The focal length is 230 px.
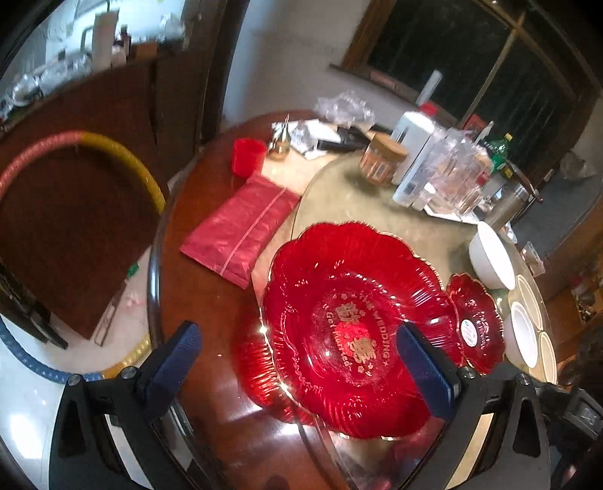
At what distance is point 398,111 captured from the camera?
1.218m

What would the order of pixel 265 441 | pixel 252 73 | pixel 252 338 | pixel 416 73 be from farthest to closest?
pixel 252 73 > pixel 416 73 > pixel 252 338 > pixel 265 441

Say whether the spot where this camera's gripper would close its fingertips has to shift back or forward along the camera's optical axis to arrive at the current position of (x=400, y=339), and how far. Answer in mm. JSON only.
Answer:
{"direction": "back", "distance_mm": 28}

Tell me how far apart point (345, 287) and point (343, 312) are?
2.7cm

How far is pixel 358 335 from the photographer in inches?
8.36

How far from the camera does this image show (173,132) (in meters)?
0.987

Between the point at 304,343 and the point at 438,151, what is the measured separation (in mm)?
355

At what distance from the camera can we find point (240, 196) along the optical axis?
293mm

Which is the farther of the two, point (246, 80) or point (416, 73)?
point (246, 80)

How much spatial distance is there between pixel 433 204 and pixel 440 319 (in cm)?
30.3

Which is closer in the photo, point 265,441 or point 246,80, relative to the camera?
point 265,441

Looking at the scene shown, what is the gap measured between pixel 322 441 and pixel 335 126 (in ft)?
2.207

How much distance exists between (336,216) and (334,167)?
0.144 meters

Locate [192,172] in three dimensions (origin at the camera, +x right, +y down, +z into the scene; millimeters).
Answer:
(-166, -128, 317)

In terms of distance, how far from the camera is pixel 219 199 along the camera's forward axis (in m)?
0.299

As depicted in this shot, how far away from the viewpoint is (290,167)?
0.393 m

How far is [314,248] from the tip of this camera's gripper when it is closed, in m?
0.095

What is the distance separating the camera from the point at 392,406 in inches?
5.78

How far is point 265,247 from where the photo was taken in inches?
10.84

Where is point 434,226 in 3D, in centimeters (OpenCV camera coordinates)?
(29.7, -6.2, 44.3)

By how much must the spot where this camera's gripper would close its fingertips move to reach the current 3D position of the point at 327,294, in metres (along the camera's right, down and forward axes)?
(0.028, 0.004, 0.093)

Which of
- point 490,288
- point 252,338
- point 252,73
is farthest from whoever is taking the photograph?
point 252,73

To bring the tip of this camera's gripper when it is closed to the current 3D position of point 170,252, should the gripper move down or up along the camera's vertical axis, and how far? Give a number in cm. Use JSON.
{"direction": "up", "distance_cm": 3.8}

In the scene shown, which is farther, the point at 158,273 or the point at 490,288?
the point at 490,288

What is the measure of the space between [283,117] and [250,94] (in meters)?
1.224

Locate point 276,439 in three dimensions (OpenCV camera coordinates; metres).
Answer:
(-0.020, 0.164, 0.158)

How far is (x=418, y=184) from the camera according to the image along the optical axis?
358mm
